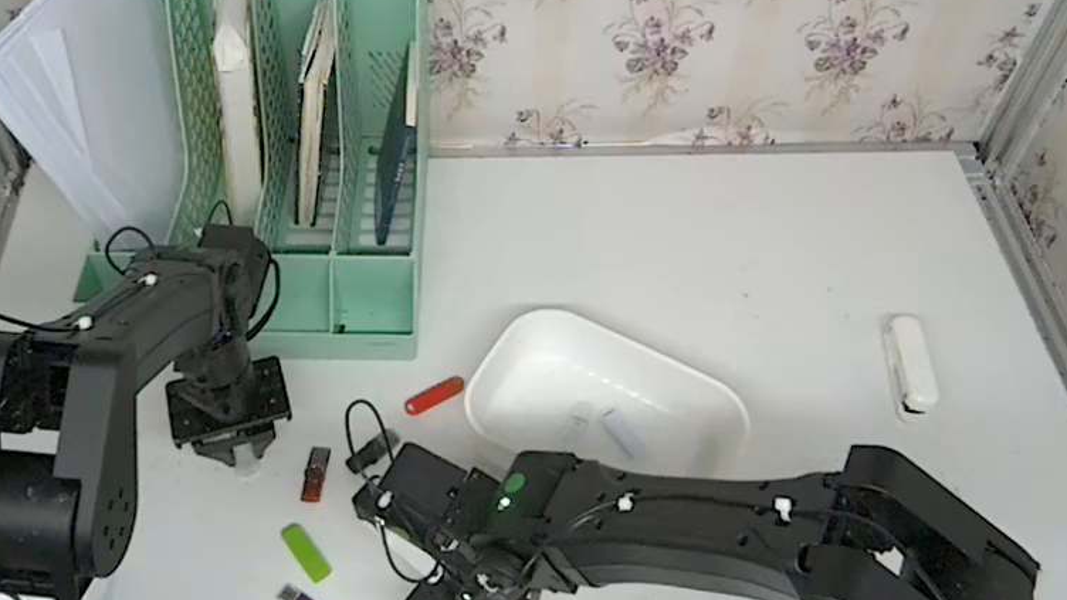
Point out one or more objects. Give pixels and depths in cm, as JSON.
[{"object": "white blue usb flash drive", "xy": [620, 426], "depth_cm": 99.4}, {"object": "white paper stack", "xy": [114, 126], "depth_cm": 99.2}, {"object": "white eraser block", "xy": [913, 359], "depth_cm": 101.0}, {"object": "red usb flash drive", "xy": [436, 396], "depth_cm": 101.8}, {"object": "white book in organizer", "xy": [236, 121], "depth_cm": 100.0}, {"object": "green desk file organizer", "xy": [295, 118], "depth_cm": 102.8}]
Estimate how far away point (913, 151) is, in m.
1.27
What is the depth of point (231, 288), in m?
0.77
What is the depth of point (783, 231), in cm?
118.0
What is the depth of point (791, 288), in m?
1.11
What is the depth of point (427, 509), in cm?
69.2
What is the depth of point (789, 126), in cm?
126.9
